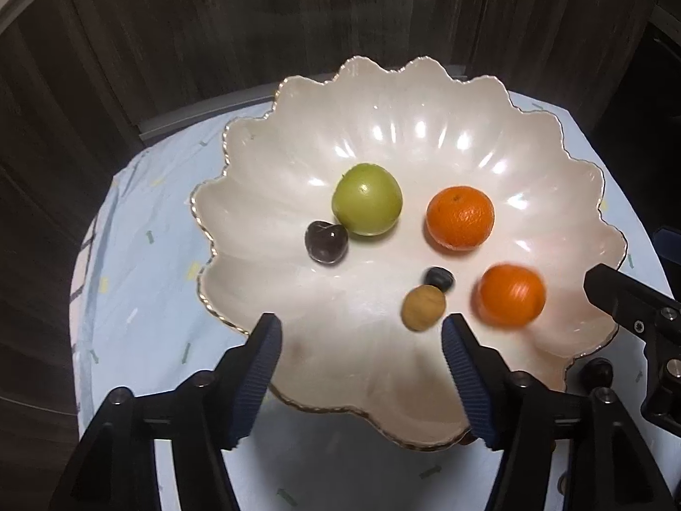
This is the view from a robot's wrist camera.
### camera to the dark cherry near column 324, row 239 distance pls
A rough figure will do.
approx. 20 cm

### Based on this photo, what's the distance between the green fruit near column 366, row 200 and the white scalloped bowl near column 436, row 130? A rough figure will do.
approx. 12 cm

### What's the minimum gripper opening that fits around the green fruit near column 366, row 200? A rough figure will do.
approx. 5 cm

